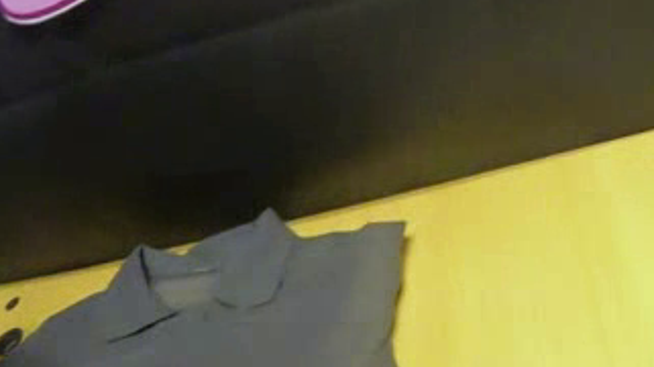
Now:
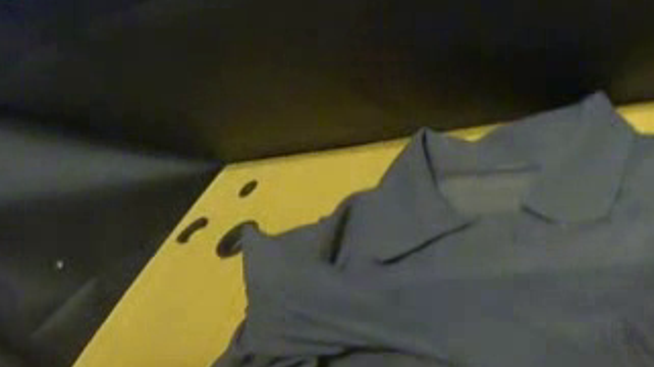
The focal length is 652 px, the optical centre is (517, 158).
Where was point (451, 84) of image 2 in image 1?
[159, 209]
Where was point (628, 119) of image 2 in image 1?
[292, 228]
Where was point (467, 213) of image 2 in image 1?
[173, 306]
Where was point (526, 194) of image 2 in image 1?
[210, 288]
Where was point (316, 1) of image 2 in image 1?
[49, 143]
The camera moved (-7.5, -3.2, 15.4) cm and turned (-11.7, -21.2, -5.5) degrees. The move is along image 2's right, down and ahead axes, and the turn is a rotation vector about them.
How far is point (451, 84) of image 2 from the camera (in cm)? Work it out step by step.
In image 1: (159, 209)
Lens distortion: too large to triangulate
Depth ≈ 50.4 cm
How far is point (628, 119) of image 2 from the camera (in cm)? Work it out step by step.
In image 1: (292, 228)
Lens distortion: too large to triangulate
Depth ≈ 50.1 cm
